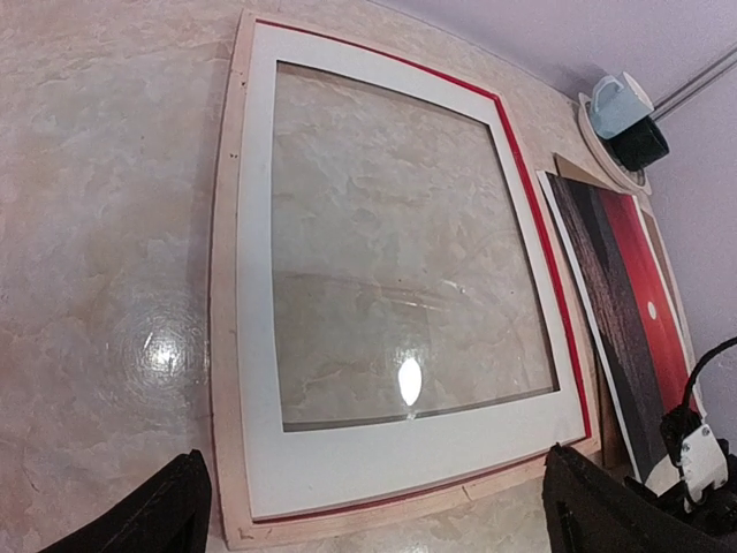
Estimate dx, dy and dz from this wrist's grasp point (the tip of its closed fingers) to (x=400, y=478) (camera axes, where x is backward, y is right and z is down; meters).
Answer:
(-0.154, 0.019, 0.083)

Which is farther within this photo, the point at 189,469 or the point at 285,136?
the point at 285,136

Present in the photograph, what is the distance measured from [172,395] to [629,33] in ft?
2.651

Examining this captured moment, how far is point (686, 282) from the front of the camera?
2.048 feet

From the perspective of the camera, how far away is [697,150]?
0.613m

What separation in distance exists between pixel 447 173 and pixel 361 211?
116mm

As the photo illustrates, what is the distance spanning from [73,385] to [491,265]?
0.340m

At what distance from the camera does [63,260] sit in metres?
0.202

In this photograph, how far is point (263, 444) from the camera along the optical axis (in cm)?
21.3

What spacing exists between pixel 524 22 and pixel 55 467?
745mm

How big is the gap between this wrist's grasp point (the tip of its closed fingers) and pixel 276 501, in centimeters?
14.7

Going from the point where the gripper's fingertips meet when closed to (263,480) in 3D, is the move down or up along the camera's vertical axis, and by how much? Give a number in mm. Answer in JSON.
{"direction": "down", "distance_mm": 66}

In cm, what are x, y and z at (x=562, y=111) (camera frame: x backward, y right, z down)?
(-59.6, 32.6, -28.0)

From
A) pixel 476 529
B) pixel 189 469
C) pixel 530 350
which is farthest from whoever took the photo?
pixel 530 350

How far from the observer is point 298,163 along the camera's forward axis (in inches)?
12.10

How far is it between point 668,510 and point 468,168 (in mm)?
397

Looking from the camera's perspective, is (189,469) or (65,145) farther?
(65,145)

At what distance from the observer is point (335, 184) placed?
0.316 m

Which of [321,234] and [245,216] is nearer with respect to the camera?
[245,216]

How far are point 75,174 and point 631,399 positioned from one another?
579mm

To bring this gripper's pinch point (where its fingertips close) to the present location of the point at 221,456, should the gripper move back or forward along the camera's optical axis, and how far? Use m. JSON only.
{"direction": "forward", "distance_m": 0.098}

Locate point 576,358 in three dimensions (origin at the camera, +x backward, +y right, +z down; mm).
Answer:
(-351, 198, 78)

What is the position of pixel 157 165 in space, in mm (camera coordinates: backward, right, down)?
(-253, -149, -79)

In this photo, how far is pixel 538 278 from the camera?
0.381 meters

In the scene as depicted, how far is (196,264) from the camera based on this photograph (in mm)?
243

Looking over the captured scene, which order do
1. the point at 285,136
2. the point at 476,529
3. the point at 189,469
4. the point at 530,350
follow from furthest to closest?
1. the point at 530,350
2. the point at 285,136
3. the point at 476,529
4. the point at 189,469

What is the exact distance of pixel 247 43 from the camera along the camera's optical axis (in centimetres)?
31.0
